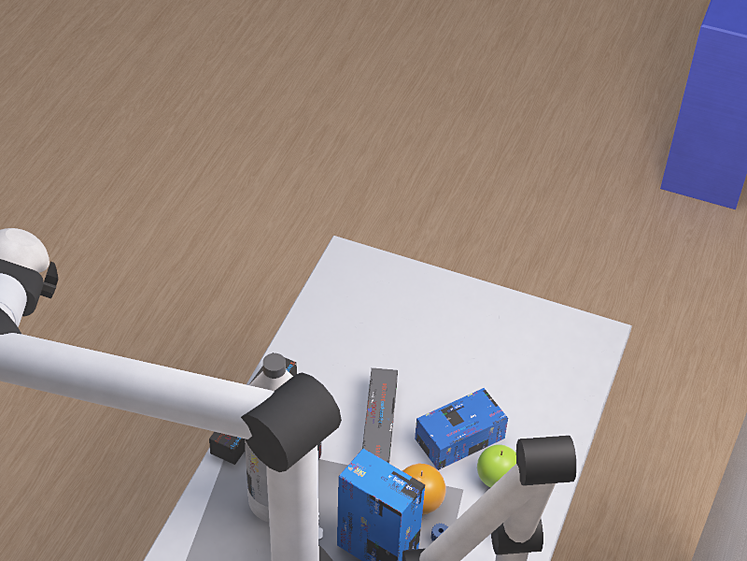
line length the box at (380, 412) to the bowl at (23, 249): 0.58 meters
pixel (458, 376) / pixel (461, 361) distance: 0.03 meters
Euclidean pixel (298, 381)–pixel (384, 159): 1.94 meters
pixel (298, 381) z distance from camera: 1.57 meters
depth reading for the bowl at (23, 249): 1.89 meters
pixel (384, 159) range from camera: 3.47 meters
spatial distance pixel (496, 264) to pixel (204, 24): 1.16 meters
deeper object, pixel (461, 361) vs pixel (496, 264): Pixel (496, 264)
